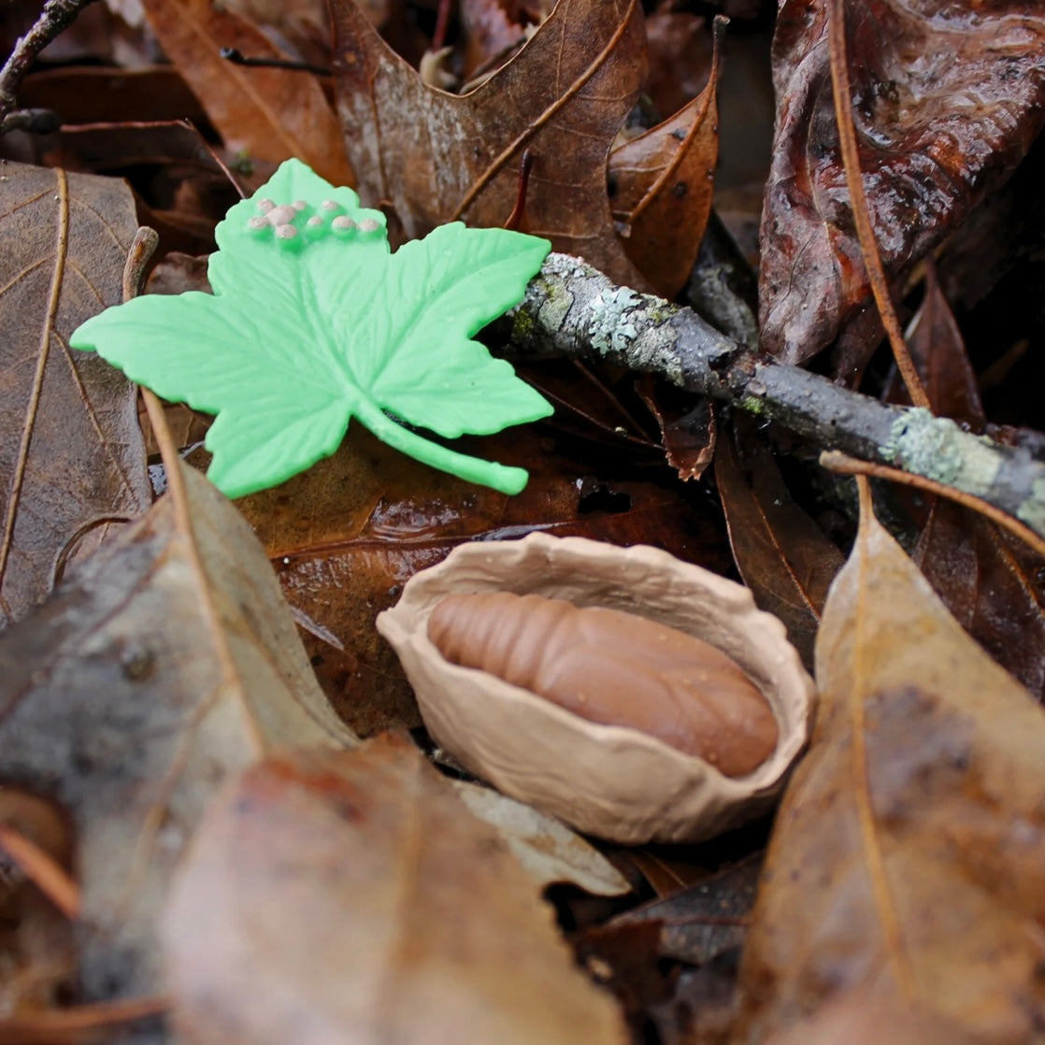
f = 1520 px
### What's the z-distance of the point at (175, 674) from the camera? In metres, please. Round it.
0.15 m.

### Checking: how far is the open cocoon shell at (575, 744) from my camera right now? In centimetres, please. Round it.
16 cm.

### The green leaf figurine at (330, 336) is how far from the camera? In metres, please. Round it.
0.19 m.

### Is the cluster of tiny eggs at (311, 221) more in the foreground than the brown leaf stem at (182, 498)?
No.

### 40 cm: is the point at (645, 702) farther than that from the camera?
No.

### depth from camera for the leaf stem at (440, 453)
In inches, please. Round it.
7 in.

